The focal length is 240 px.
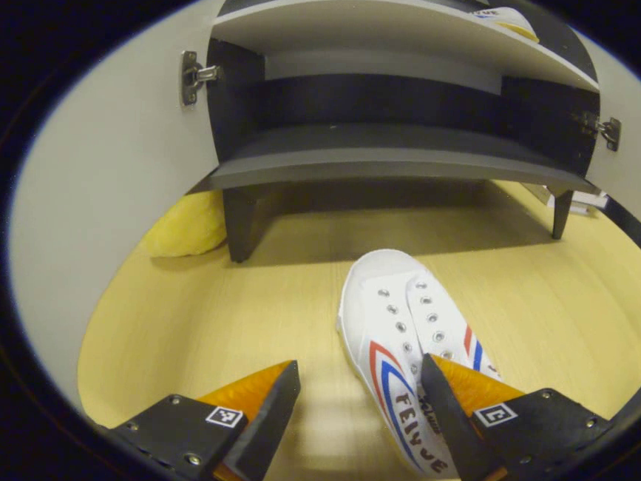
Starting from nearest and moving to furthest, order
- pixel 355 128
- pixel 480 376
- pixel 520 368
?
pixel 480 376 → pixel 520 368 → pixel 355 128

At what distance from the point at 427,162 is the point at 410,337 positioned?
0.490ft

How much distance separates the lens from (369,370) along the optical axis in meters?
0.125

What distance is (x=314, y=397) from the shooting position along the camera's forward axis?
0.474 feet

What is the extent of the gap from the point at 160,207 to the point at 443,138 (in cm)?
30.4

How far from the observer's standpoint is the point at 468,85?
29.3 centimetres

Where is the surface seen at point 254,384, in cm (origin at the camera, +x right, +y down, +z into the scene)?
(-3.9, 8.6, 10.2)

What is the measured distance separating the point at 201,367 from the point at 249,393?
11.9 cm

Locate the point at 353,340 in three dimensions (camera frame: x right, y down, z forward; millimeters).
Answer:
(21, 77, 148)

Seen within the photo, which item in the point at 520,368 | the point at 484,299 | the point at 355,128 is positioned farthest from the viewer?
the point at 355,128

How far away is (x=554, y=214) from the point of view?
230 mm

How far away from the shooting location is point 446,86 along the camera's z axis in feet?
1.001

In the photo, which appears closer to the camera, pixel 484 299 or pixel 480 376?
pixel 480 376

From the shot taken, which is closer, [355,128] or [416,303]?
[416,303]

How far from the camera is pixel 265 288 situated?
0.786 feet

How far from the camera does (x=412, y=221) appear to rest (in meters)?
0.299

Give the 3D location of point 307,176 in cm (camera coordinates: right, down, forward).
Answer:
(-1.1, -5.6, 17.7)

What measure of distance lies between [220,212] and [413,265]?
0.217m

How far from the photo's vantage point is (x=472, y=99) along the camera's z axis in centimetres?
30.9

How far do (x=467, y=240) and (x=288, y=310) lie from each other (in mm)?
234

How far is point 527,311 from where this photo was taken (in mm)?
161

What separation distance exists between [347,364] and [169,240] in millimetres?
247
